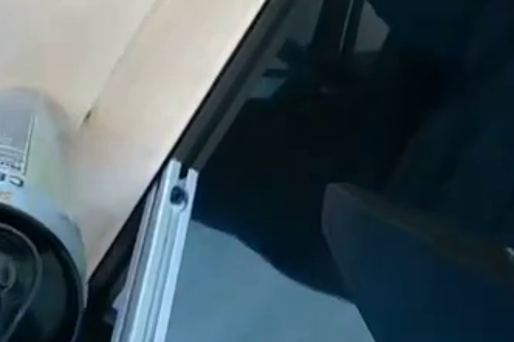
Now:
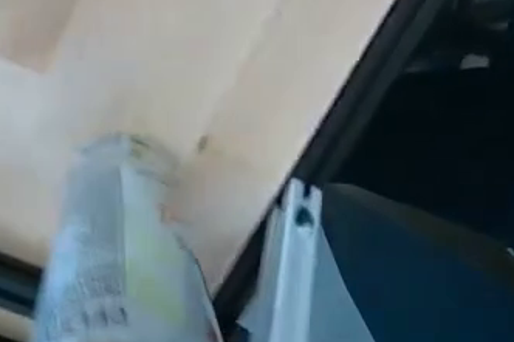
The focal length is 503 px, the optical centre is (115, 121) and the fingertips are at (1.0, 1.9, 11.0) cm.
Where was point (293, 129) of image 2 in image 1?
[173, 112]
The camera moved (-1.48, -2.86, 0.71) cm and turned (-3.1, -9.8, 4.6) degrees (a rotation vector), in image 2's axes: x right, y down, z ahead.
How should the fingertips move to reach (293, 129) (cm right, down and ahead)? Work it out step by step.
Match in image 1: (173, 112)
Lens distortion: small
With the camera's turn undone = (173, 112) rotated by (3.1, 9.8, -4.6) degrees = (261, 76)
Parallax in y = 76 - 129 = -53 px
Pixels from centre = 76 - 121 = -45 px
Depth = (focal length · move down - pixels from centre · move ahead) / parallax = (503 · (-2.86) - (-45) · 0.71) / (-53) = (-1438.58 - (-31.95)) / (-53) = -1406.63 / (-53) = 26.5 cm
Right of the camera = (x - centre x) · depth / focal length = (293 - 115) · 26.5 / 503 = 9.4 cm
Down from the camera = (y - centre y) · depth / focal length = (129 - 121) · 26.5 / 503 = 0.4 cm
Offset = (right, down, depth) - fingertips = (9.4, 0.4, 26.5) - (1.0, 1.9, 11.0) = (8.4, -1.5, 15.5) cm
Between the fingers? no
